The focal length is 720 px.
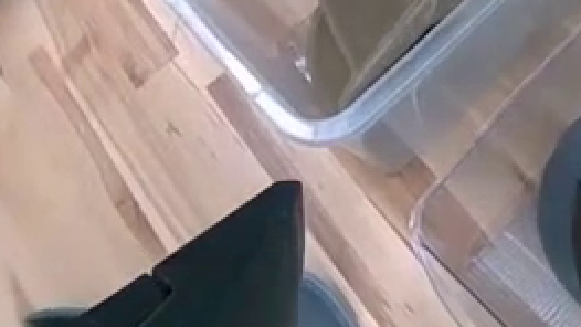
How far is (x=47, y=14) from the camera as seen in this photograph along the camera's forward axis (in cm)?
62.6

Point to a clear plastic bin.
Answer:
(241, 38)

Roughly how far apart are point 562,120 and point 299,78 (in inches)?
7.41

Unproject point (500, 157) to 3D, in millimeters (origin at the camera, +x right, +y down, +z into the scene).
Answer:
(137, -3, 453)

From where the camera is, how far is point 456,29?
1.090 feet

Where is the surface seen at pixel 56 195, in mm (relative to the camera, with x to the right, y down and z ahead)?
(-173, 22, 569)

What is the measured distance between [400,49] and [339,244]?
15.8 cm

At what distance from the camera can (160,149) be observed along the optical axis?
0.548 m

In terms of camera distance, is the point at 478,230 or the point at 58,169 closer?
the point at 478,230

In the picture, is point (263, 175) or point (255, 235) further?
point (263, 175)

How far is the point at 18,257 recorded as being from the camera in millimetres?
566

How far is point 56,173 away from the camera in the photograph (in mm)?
575

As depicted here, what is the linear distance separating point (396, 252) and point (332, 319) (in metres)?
0.057

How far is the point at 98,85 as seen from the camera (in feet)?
1.921

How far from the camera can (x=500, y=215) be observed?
44.5cm

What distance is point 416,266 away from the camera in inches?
17.97

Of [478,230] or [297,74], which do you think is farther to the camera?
[297,74]

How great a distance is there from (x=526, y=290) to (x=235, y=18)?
0.962ft
